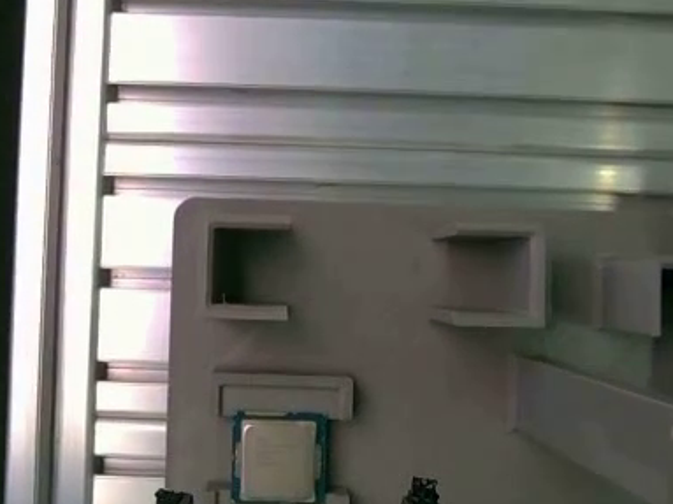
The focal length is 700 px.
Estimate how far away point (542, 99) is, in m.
0.300
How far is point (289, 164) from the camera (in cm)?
29.9
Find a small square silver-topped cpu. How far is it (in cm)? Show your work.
Position in the image: (280, 450)
Edge pixels: (234, 459), (322, 459)
Size in the image = 322 - 234 = 88 px
Real size ≈ 3.5 cm
Depth = focal length × real size / size in the image = 700 × 3.5 / 88 = 27.8 cm
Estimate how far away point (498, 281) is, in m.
0.285
